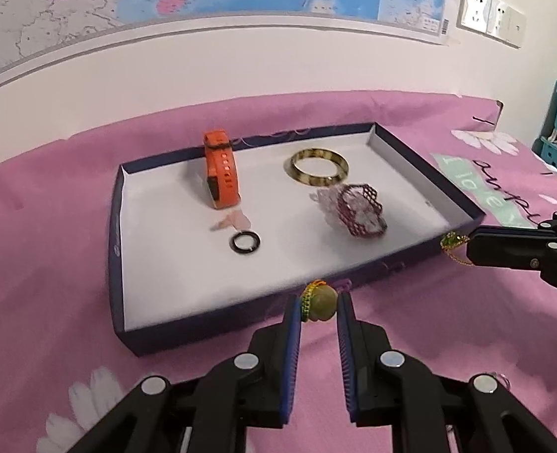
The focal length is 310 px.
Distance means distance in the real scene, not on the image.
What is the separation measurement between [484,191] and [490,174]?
1.96 inches

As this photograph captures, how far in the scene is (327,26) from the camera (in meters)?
0.336

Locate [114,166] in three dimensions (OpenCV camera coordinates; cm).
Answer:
(-20.0, -7.0, 32.7)

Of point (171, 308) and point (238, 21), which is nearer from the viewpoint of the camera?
point (171, 308)

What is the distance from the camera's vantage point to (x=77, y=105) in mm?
288

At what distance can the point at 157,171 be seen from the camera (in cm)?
28.8

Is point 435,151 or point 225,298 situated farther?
point 435,151

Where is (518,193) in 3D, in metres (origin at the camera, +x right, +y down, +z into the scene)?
(0.305, -0.043, 0.302)

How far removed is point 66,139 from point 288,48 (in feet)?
0.982

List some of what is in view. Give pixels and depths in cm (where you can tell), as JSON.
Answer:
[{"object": "shallow navy tray", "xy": [116, 251], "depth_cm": 19.6}, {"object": "green bead ring", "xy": [318, 299]}]

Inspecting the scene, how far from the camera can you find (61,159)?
296 mm

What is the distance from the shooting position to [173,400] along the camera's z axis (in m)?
0.070

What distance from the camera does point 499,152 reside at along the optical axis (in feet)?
1.289

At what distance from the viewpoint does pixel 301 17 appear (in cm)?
31.9

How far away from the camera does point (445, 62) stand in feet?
1.403

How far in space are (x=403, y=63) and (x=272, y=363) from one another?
1.592ft

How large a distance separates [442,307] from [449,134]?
33.7cm
